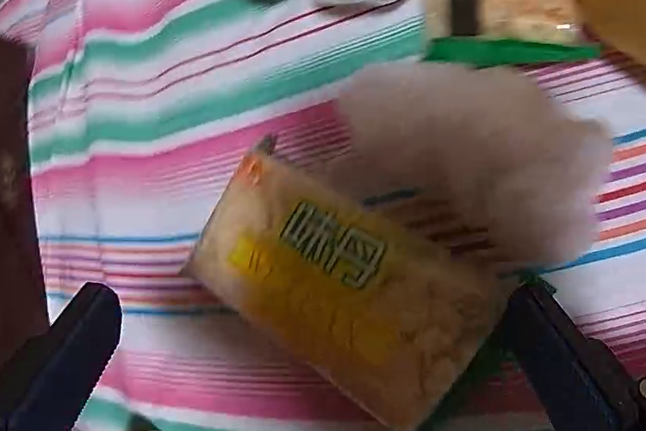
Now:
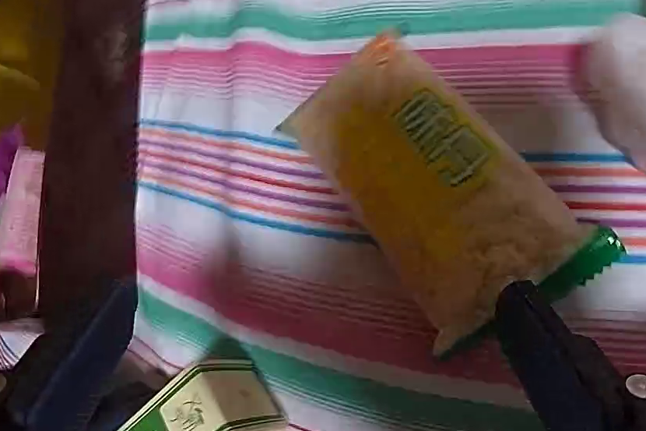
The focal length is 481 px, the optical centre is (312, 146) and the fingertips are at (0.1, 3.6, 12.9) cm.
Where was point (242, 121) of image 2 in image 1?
[105, 227]
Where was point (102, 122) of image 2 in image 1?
[5, 246]
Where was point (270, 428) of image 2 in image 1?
out of view
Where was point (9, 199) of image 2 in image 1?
out of view
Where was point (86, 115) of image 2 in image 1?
out of view
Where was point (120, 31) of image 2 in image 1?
[6, 159]
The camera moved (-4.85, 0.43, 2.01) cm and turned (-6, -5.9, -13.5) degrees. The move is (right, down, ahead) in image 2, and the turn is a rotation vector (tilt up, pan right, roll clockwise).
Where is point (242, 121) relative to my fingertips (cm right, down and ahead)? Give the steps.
Match in image 1: (105, 227)
Lens distortion: too large to triangulate
Estimated depth ≈ 19.4 cm
Right of the camera = (x − centre x) × depth ÷ focal length = (242 − 312) × 19.4 ÷ 481 = -2.8 cm
Down from the camera = (y − centre y) × depth ÷ focal length = (121 − 146) × 19.4 ÷ 481 = -1.0 cm
From the fingertips = (right, down, depth) − fingertips = (-2.8, -1.0, 19.4) − (0.1, 3.6, 12.9) = (-2.9, -4.6, 6.5) cm
Would closing now pinch that exact spot? no
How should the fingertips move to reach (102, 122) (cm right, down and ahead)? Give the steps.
Match in image 1: (5, 246)
Lens distortion: too large to triangulate
Estimated depth ≈ 22.2 cm
Right of the camera ≈ -10.4 cm
Down from the camera ≈ -1.2 cm
From the fingertips = (right, down, depth) − fingertips = (-10.4, -1.2, 22.2) − (0.1, 3.6, 12.9) = (-10.5, -4.8, 9.3) cm
Would closing now pinch that exact spot? no
